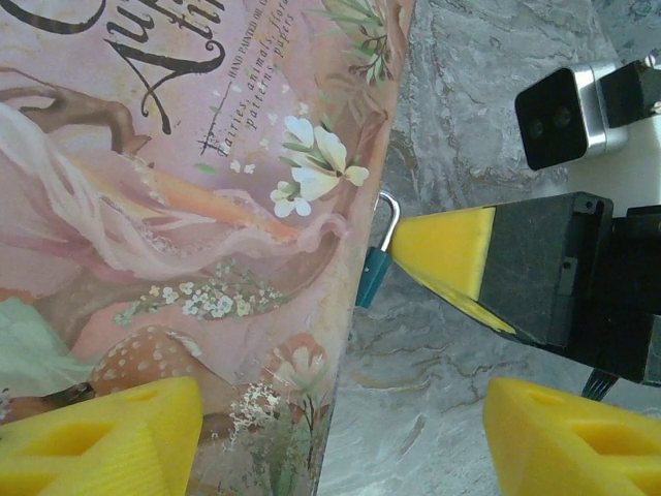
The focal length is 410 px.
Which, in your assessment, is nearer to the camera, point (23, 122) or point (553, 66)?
point (23, 122)

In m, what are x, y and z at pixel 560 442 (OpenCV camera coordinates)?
(0.035, 0.031, 0.063)

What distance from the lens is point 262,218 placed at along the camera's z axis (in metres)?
0.119

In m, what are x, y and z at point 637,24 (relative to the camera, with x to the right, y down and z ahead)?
(0.386, -0.287, 0.513)

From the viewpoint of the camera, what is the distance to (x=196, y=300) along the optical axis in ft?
0.342

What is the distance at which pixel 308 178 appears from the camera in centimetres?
13.0

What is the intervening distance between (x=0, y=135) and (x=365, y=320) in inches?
6.85

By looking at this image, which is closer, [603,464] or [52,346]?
[603,464]

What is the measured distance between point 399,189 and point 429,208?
0.083 feet

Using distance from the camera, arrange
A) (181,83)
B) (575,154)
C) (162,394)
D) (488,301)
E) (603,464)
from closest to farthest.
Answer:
(603,464) < (162,394) < (181,83) < (488,301) < (575,154)

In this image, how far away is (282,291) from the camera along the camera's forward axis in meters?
0.116

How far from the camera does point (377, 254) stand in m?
0.163

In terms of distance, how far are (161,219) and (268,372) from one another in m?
0.049

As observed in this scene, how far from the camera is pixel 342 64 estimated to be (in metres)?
0.148

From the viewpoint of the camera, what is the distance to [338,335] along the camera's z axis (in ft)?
0.397

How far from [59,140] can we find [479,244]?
0.132 m

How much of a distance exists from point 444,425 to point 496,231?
0.134 meters

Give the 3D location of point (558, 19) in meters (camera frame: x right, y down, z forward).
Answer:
(0.241, -0.248, 0.433)

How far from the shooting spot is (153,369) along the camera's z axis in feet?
0.312

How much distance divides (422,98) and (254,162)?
0.211 meters

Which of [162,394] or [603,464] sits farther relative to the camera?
[162,394]

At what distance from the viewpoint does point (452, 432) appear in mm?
232

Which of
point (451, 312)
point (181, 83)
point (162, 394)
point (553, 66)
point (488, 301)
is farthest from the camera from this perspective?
point (553, 66)
